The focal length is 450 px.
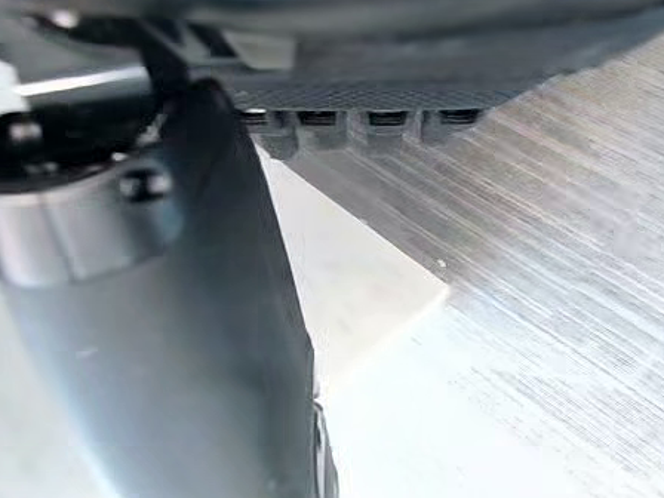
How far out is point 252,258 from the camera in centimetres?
6.4

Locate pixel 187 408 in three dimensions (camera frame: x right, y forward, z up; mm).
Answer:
(-20, 63, -22)

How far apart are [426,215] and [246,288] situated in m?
0.642

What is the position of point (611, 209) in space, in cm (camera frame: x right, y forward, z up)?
(34.6, 53.4, 4.9)

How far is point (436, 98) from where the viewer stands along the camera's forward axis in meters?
0.081

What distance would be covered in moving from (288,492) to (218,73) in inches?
2.75

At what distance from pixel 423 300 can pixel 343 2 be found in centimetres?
56.7

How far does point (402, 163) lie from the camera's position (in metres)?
0.687

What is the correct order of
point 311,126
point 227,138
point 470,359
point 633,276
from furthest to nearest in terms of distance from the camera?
point 470,359, point 633,276, point 311,126, point 227,138

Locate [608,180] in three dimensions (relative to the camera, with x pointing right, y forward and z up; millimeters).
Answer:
(340, 529, 85)

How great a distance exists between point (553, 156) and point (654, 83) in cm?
13.0

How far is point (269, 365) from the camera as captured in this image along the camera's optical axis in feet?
0.223

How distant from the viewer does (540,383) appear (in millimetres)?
637

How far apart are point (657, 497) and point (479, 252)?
399 mm

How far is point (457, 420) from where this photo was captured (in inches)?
28.88

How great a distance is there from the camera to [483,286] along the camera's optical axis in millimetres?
654

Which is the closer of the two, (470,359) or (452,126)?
(452,126)

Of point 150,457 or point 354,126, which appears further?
point 354,126

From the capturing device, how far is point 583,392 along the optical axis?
23.74 inches

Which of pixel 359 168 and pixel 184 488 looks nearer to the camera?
pixel 184 488

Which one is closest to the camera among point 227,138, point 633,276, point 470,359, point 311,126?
point 227,138

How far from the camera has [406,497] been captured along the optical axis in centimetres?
83.8
